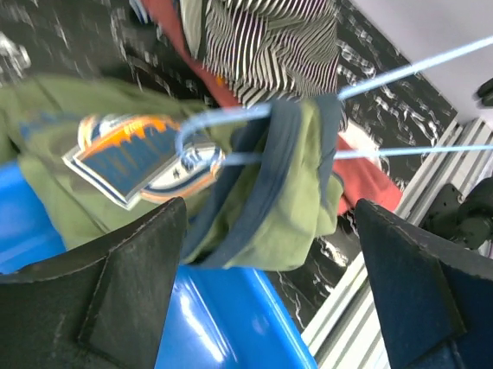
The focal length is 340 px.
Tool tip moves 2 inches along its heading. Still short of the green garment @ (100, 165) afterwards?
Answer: Yes.
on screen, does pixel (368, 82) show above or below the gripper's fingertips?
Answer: Above.
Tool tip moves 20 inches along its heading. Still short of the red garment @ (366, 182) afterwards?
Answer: No.
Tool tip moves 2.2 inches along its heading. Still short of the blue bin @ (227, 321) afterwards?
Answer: No.
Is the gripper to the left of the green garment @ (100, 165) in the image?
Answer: No.
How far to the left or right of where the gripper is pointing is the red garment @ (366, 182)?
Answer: 4.9 inches right.
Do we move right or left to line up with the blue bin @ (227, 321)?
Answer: Left.
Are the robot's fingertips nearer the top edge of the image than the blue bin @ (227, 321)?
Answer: Yes.
